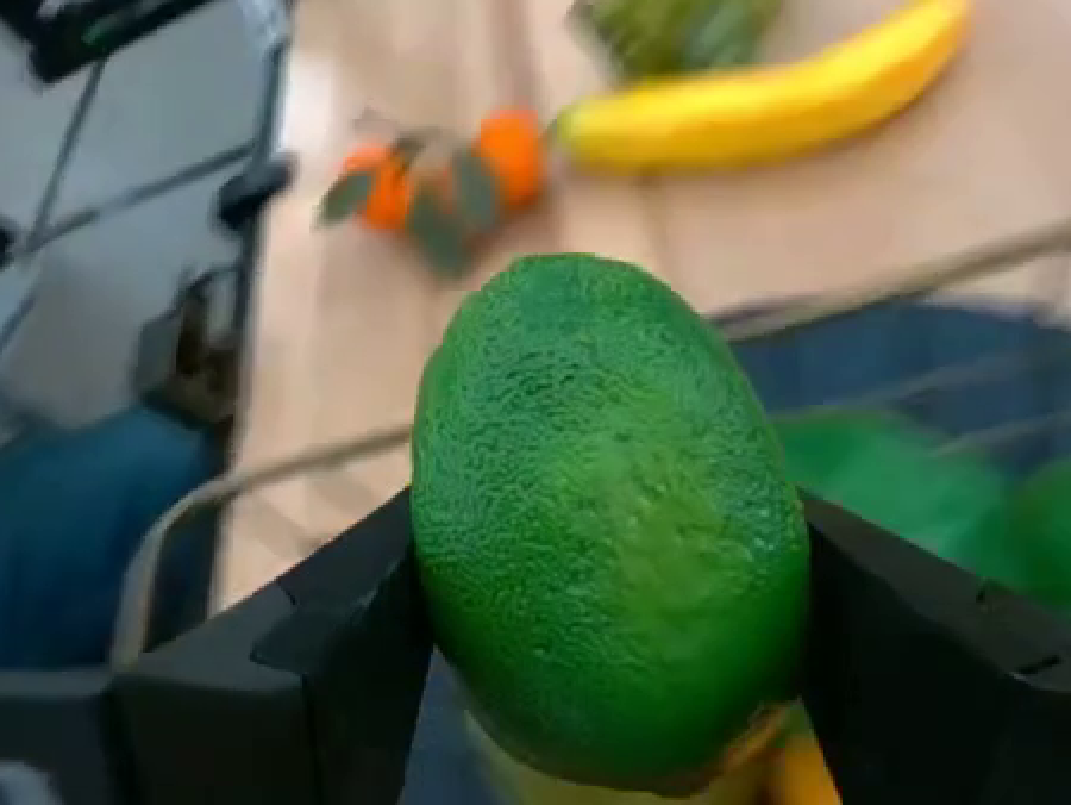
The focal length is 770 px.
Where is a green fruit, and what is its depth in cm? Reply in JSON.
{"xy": [610, 544], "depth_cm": 7.7}
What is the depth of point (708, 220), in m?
0.341
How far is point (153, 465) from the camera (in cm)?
41.9
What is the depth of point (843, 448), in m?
0.155
